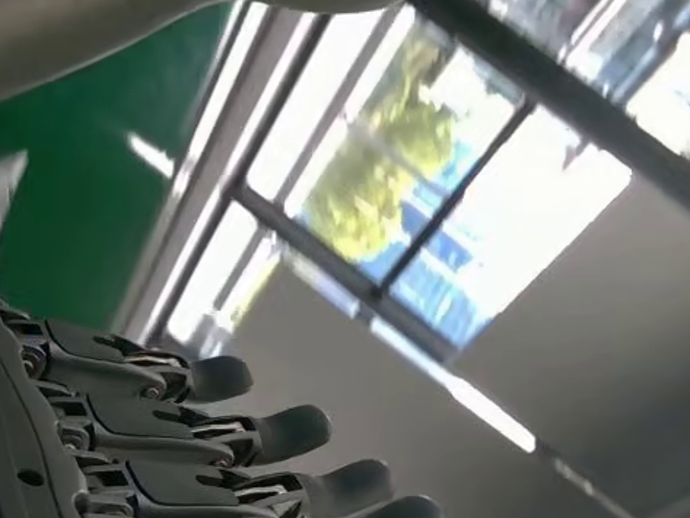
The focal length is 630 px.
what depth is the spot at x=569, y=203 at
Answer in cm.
Estimated at 251.2 centimetres.
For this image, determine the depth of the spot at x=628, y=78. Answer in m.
About 2.318 metres.
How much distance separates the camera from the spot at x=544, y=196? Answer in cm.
253.2 centimetres from the camera.
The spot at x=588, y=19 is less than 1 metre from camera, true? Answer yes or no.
no
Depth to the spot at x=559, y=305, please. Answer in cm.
255.2 centimetres, roughly.
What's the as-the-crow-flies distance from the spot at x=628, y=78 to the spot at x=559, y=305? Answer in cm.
Around 86.5 centimetres.
